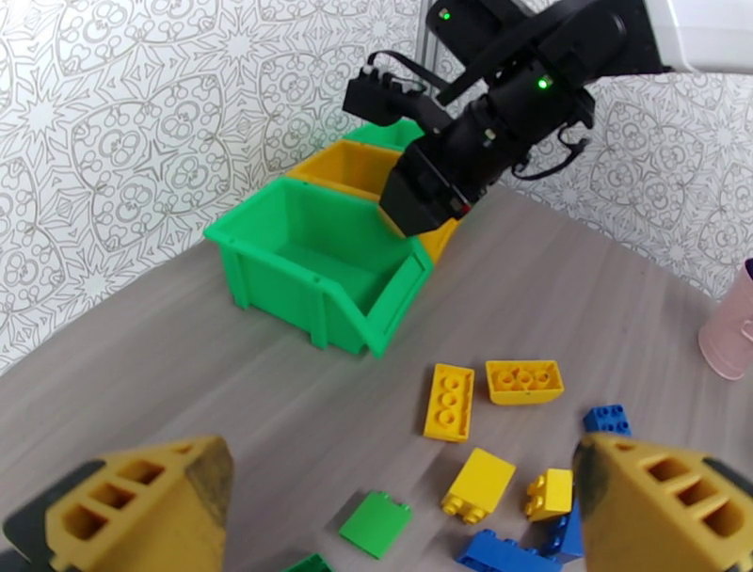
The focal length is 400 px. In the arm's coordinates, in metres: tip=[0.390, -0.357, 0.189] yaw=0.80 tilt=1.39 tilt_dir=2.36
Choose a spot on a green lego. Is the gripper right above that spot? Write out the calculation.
Green lego: at (377, 521)
Going straight down, the gripper lands at: (374, 562)
Error right in the image ≈ 0.002 m
Error up in the image ≈ 0.028 m
Image right, in the arm's axes = (cos(yaw), sin(yaw)) = (cos(0.80), sin(0.80)) = (0.697, 0.717)
Image up, in the arm's axes = (-sin(yaw), cos(yaw)) = (-0.717, 0.697)
Move = error right × image right + error up × image up = 0.002 × (0.697, 0.717) + 0.028 × (-0.717, 0.697) = (-0.019, 0.021) m
Goal = tip + move = (0.390, -0.357) + (-0.019, 0.021) = (0.371, -0.336) m
Length of the move = √((-0.019)² + 0.021²) = 0.028 m
Lined up (within 0.02 m)? 0.028 ≥ 0.02, so no
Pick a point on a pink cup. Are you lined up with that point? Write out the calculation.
Pink cup: at (720, 341)
Going straight down, the gripper lands at: (374, 562)
Error right in the image ≈ 0.383 m
Error up in the image ≈ 0.159 m
Image right, in the arm's axes = (cos(yaw), sin(yaw)) = (cos(0.80), sin(0.80)) = (0.697, 0.717)
Image up, in the arm's axes = (-sin(yaw), cos(yaw)) = (-0.717, 0.697)
Move = error right × image right + error up × image up = 0.383 × (0.697, 0.717) + 0.159 × (-0.717, 0.697) = (0.153, 0.385) m
Goal = tip + move = (0.390, -0.357) + (0.153, 0.385) = (0.543, 0.028) m
Length of the move = √(0.153² + 0.385²) = 0.414 m
Lined up (within 0.02 m)? 0.414 ≥ 0.02, so no
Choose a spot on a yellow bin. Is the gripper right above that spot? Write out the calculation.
Yellow bin: at (351, 167)
Going straight down, the gripper lands at: (374, 562)
Error right in the image ≈ -0.044 m
Error up in the image ≈ 0.420 m
Image right, in the arm's axes = (cos(yaw), sin(yaw)) = (cos(0.80), sin(0.80)) = (0.697, 0.717)
Image up, in the arm's axes = (-sin(yaw), cos(yaw)) = (-0.717, 0.697)
Move = error right × image right + error up × image up = -0.044 × (0.697, 0.717) + 0.420 × (-0.717, 0.697) = (-0.332, 0.261) m
Goal = tip + move = (0.390, -0.357) + (-0.332, 0.261) = (0.058, -0.096) m
Length of the move = √((-0.332)² + 0.261²) = 0.422 m
Lined up (within 0.02 m)? 0.422 ≥ 0.02, so no
